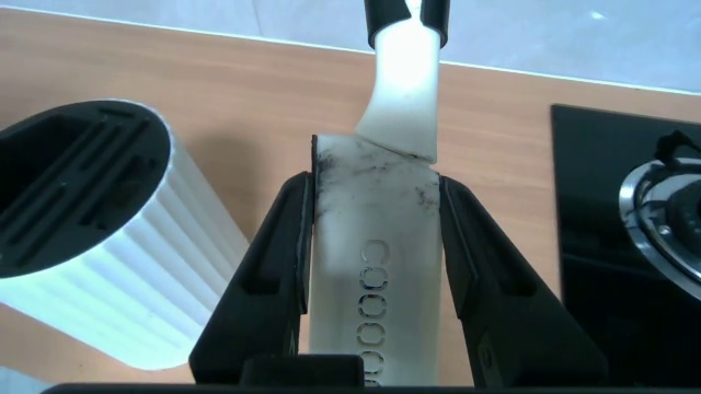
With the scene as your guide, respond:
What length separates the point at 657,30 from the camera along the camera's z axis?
494 millimetres

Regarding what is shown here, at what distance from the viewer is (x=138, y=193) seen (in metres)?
0.222

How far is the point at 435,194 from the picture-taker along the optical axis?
0.384 ft

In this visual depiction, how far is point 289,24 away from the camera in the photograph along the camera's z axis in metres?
0.645

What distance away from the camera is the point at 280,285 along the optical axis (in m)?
0.082

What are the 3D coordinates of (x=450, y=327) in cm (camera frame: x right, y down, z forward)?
(9.9, 12.8, 34.9)

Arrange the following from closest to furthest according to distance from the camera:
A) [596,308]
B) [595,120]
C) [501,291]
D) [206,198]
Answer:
[501,291]
[206,198]
[596,308]
[595,120]

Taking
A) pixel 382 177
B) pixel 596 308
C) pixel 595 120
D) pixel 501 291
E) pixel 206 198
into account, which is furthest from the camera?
pixel 595 120

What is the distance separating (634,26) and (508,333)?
620mm

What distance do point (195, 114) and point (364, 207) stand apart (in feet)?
1.860

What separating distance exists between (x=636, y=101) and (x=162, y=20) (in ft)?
2.775

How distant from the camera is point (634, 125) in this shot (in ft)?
1.600

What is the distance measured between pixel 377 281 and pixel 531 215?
40.3cm

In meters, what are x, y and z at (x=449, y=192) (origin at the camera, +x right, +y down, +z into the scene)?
(0.032, -0.001, 0.114)

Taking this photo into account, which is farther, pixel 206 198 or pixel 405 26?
pixel 206 198

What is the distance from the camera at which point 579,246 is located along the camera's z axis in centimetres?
41.2

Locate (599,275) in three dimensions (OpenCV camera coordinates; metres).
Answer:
(0.275, 0.087, 0.393)

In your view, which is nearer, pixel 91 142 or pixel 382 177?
pixel 382 177

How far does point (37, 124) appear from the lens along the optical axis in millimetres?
249

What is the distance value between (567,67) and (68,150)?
651mm

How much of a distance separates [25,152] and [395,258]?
281 millimetres

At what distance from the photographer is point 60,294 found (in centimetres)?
20.0
